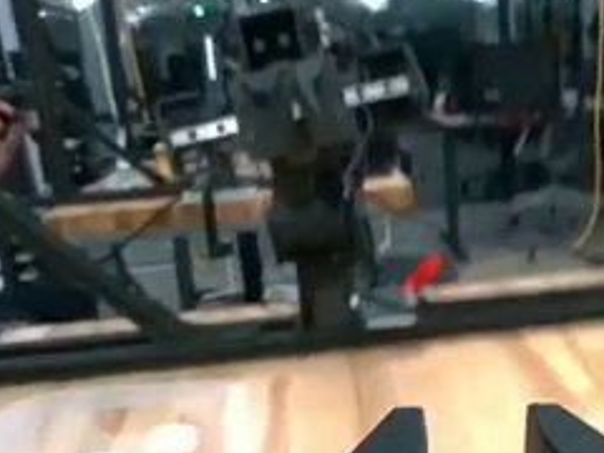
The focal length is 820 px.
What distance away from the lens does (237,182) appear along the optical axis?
1812mm

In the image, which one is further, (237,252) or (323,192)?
(237,252)

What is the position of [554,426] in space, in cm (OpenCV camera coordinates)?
(3.0, 2.4, 9.3)

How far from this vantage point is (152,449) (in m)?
0.446

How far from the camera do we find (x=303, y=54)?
599mm

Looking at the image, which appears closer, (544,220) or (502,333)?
(502,333)

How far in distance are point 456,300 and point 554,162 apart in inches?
160.05

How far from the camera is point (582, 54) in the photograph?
181.43 inches

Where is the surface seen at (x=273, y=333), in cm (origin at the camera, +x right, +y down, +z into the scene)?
(-2.5, 10.0, 76.8)

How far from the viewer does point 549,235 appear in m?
4.595

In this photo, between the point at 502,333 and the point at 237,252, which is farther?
the point at 237,252

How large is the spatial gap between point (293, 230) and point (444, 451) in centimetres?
27.4

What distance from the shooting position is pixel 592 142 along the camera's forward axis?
15.020 ft

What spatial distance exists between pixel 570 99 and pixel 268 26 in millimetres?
4270

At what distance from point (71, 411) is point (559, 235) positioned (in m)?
4.348

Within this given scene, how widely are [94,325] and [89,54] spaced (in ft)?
11.052

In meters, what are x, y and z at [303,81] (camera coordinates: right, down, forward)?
(0.003, -0.093, 0.550)

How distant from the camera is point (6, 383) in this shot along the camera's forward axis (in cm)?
74.6

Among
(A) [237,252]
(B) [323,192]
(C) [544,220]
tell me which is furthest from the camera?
(C) [544,220]

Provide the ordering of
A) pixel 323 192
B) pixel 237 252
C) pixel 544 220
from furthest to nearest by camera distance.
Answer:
pixel 544 220 > pixel 237 252 > pixel 323 192

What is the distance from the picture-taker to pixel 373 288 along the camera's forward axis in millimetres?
787

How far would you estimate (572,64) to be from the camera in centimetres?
461.4

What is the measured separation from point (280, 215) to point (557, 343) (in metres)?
0.267
